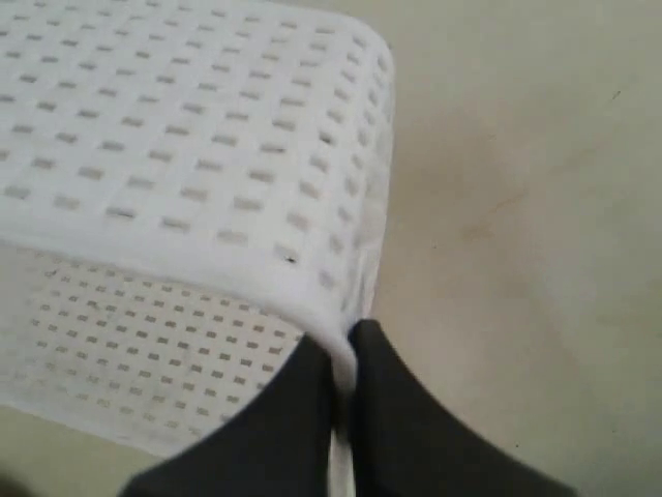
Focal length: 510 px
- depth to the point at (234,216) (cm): 9
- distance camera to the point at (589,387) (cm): 21
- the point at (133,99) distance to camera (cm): 10
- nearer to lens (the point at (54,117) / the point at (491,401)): point at (54,117)
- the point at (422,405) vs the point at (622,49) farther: point at (622,49)
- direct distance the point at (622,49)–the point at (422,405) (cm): 25
